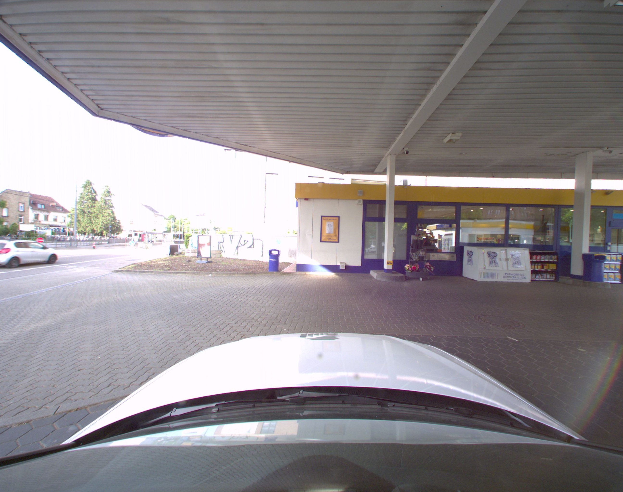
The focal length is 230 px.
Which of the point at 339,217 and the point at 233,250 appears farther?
the point at 233,250

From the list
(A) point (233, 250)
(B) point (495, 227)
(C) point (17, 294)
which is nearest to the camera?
(C) point (17, 294)

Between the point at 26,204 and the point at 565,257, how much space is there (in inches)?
3967

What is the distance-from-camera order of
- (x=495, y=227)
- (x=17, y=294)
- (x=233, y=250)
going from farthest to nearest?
(x=233, y=250)
(x=495, y=227)
(x=17, y=294)

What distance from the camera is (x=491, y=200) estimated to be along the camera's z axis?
9044mm

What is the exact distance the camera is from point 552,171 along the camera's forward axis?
1039cm

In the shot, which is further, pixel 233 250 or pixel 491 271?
pixel 233 250

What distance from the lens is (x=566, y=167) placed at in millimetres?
9781

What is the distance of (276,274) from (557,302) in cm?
842

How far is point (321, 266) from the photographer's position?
30.8 ft

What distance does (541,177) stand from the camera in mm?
10526

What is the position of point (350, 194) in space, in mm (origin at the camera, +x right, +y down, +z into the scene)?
(1370, -1960, 9208)

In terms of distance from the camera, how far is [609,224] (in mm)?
8998

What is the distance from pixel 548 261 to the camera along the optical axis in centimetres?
893

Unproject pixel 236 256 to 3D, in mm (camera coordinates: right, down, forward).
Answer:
(-6026, 872, 17616)

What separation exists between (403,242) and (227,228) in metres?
32.8

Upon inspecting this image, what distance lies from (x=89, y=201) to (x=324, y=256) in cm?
8208

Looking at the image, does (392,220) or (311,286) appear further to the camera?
(392,220)

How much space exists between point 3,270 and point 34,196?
87.0 meters

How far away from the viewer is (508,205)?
30.0 feet

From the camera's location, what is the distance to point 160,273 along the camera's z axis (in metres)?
10.2

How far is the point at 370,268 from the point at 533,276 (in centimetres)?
597

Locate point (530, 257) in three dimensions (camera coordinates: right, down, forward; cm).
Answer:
(800, 47, 870)
